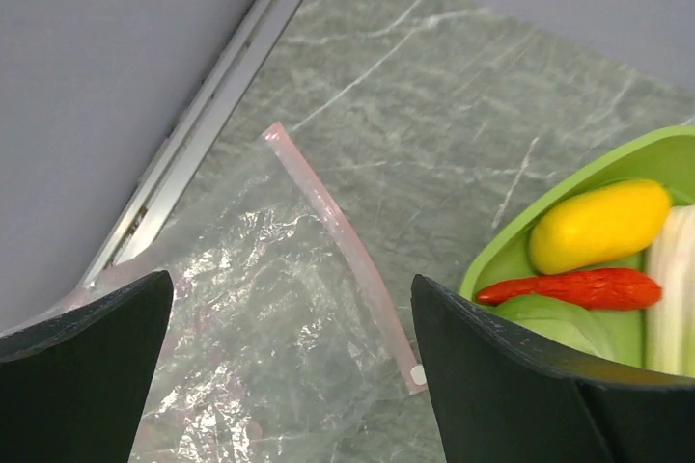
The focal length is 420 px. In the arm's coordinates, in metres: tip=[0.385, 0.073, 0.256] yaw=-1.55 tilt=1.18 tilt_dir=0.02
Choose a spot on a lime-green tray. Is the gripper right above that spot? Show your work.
Lime-green tray: at (671, 156)
Going straight down, the gripper lands at: (296, 329)
Offset right in the picture ~ 0.305 m
Offset up in the picture ~ 0.136 m
Picture right, in the arm's axes = (cos(yaw), sin(yaw)) = (cos(-1.55), sin(-1.55)) = (0.021, -1.000)
Picture up, in the arm's axes = (-sin(yaw), cos(yaw)) = (1.000, 0.021)
Move = offset right * picture right + offset up * picture up = 0.305 * (0.021, -1.000) + 0.136 * (1.000, 0.021) = (0.142, -0.302) m
Goal = tip + move = (0.385, 0.073) + (0.142, -0.302) = (0.527, -0.229) m
Length of the move = sqrt(0.142**2 + (-0.302)**2) = 0.334 m
Lined up (within 0.02 m)? 0.334 >= 0.02, so no
